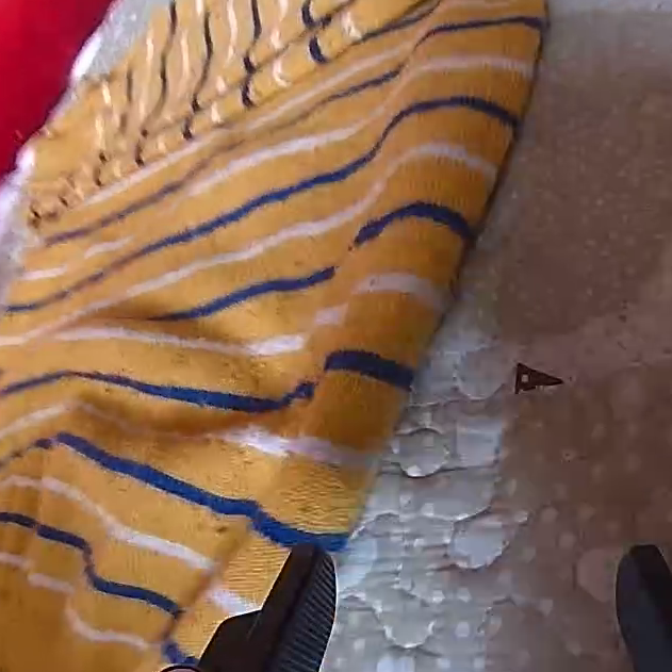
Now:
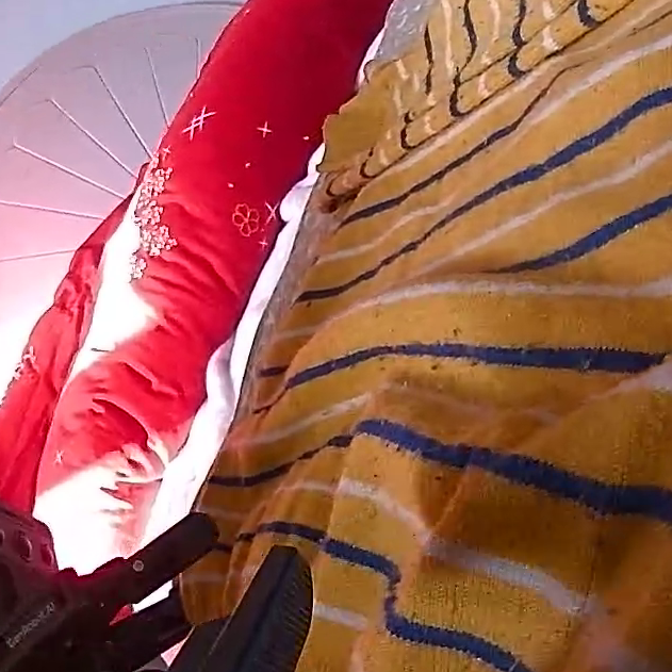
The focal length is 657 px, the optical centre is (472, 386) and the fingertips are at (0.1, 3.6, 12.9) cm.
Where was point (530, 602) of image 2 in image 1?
[172, 562]
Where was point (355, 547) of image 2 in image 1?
[59, 531]
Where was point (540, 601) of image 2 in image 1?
[177, 561]
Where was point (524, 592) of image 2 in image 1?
[167, 556]
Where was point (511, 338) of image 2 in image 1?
[159, 377]
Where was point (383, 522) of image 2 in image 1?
[78, 512]
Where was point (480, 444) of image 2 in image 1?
[140, 458]
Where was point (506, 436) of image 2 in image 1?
[156, 452]
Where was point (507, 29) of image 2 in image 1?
[189, 90]
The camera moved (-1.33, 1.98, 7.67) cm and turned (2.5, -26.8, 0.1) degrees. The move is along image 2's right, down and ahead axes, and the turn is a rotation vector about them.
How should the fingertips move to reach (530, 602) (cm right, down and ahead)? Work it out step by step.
Match in image 1: (172, 562)
Lens distortion: too large to triangulate
Depth by eye ≈ 12.2 cm
Right of the camera ≈ 1.1 cm
Down from the camera ≈ 4.2 cm
From the fingertips = (right, down, depth) − fingertips = (1.1, 4.2, 12.2) − (0.1, 3.6, 12.9) = (1.0, 0.6, -0.7) cm
Is that point where the fingertips would close? yes
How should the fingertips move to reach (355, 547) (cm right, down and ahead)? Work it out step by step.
Match in image 1: (59, 531)
Lens distortion: too large to triangulate
Depth by eye ≈ 19.1 cm
Right of the camera ≈ -3.5 cm
Down from the camera ≈ 4.8 cm
From the fingertips = (right, down, depth) − fingertips = (-3.5, 4.8, 19.1) − (0.1, 3.6, 12.9) = (-3.6, 1.2, 6.2) cm
Is that point where the fingertips would close? no
